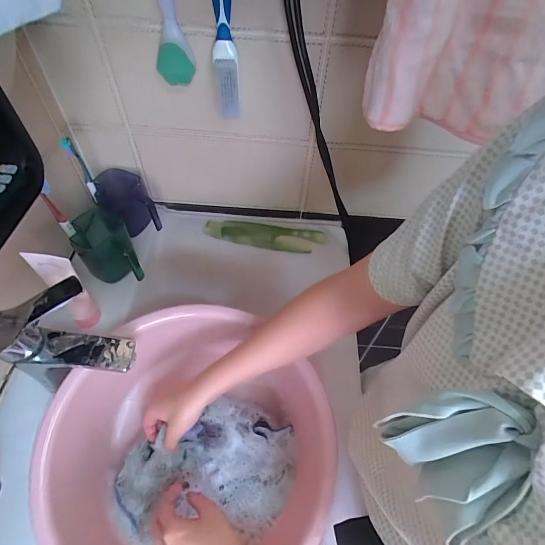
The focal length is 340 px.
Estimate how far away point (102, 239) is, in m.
0.519
